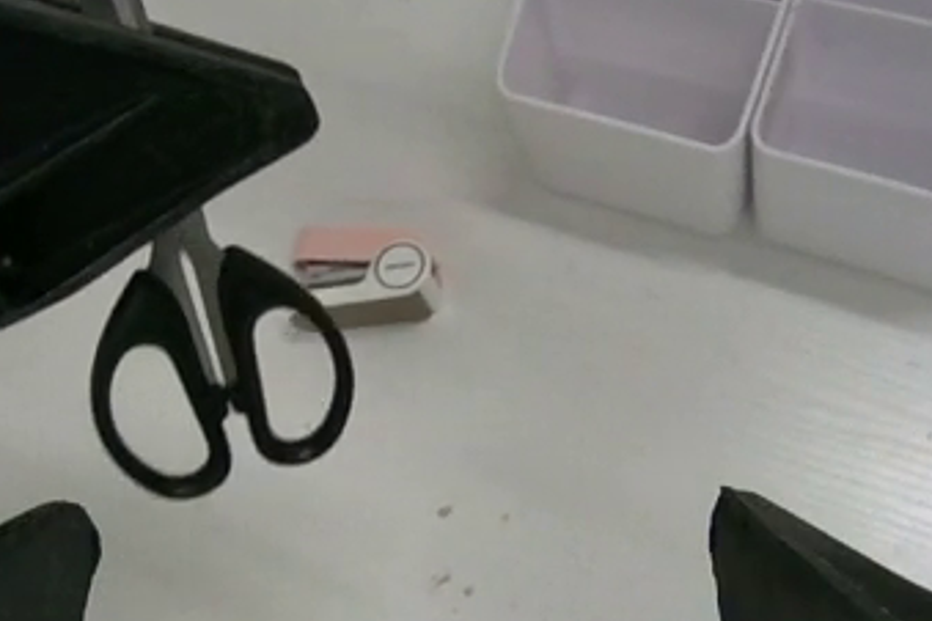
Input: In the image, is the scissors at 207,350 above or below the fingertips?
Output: In the image, the scissors at 207,350 is above the fingertips.
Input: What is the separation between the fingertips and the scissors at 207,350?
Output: The gap is 12.4cm.
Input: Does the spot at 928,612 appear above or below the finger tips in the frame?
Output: In the frame, the spot at 928,612 is below the finger tips.
